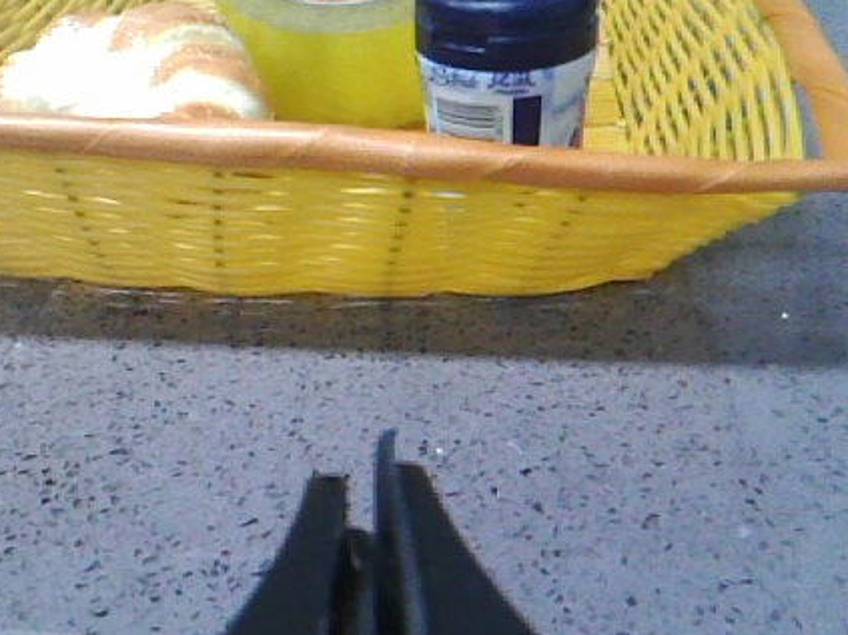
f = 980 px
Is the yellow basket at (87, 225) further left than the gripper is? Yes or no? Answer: Yes.
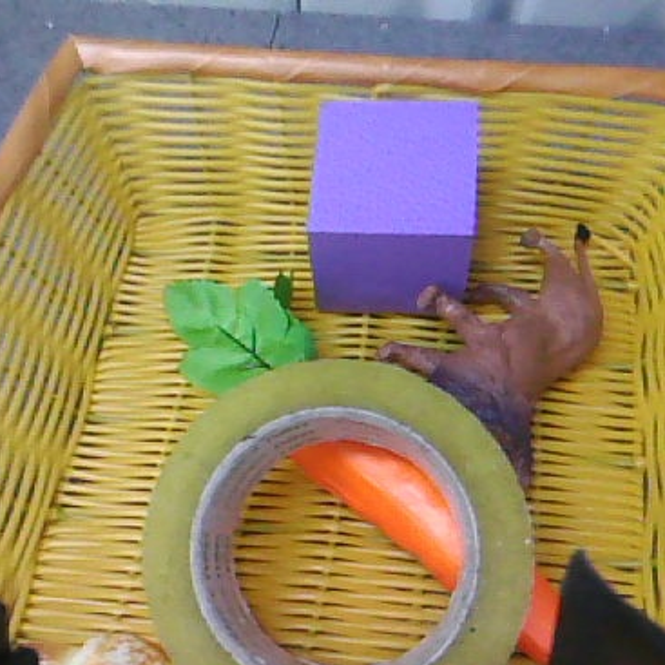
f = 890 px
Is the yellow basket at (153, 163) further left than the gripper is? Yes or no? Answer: Yes.
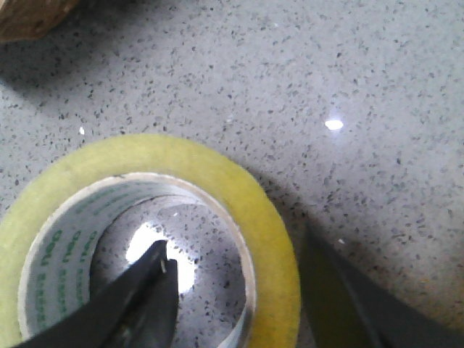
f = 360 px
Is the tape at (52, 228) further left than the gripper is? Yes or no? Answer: Yes.
